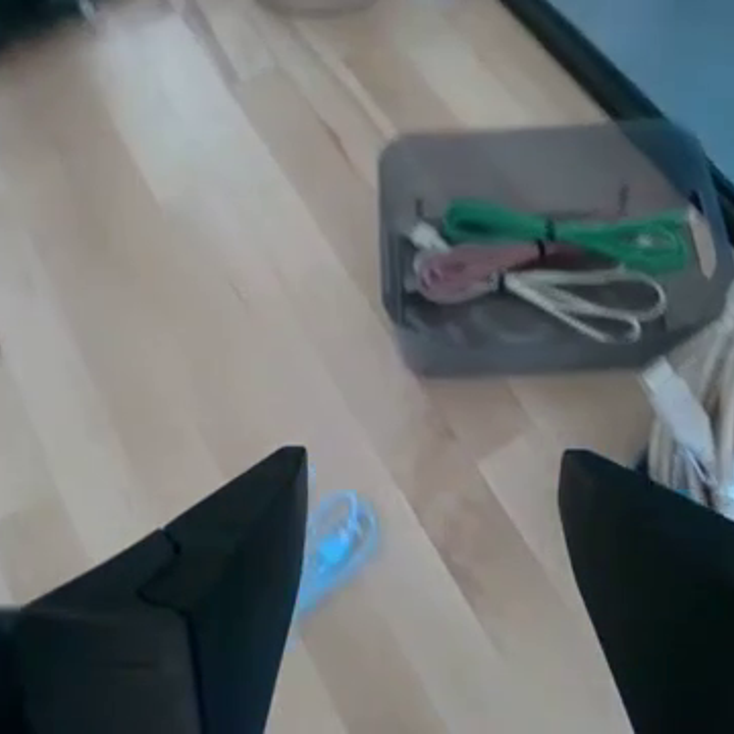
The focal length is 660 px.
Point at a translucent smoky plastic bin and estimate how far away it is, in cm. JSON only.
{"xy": [614, 172], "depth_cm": 46.7}
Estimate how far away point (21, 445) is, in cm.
43.1
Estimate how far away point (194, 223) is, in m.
0.49
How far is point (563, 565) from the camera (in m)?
0.38
